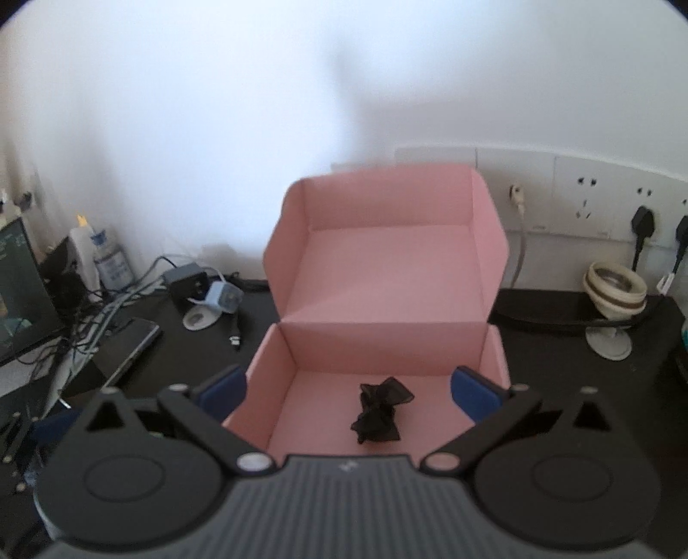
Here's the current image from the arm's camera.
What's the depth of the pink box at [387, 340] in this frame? 24.5cm.
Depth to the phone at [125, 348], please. 32.9cm.
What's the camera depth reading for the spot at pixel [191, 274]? 40.5cm.
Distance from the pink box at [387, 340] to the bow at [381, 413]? 5.9cm.
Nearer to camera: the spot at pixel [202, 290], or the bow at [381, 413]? The bow at [381, 413].
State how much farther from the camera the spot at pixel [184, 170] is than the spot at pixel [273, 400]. 14.9cm.
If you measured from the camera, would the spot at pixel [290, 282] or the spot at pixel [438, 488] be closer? The spot at pixel [438, 488].
